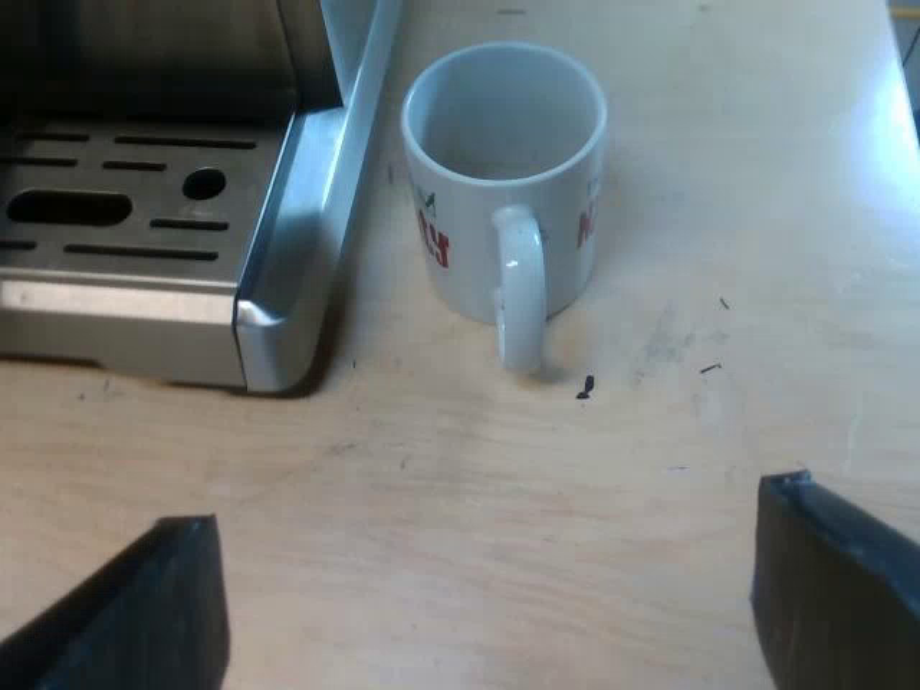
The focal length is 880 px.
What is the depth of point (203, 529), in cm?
10.4
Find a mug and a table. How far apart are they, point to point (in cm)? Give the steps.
Mug: at (503, 187), depth ≈ 33.1 cm
Table: at (431, 475), depth ≈ 36.8 cm
Difference in the image plane ≈ 11.7 cm
Depth difference = 36.8 − 33.1 = 3.7 cm
Total distance = √(difference in the image plane² + depth difference²) = √(11.7² + 3.7²) = 12.3 cm
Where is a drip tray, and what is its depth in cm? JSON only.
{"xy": [130, 216], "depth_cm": 37.7}
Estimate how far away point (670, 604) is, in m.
0.334
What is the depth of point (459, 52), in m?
0.368
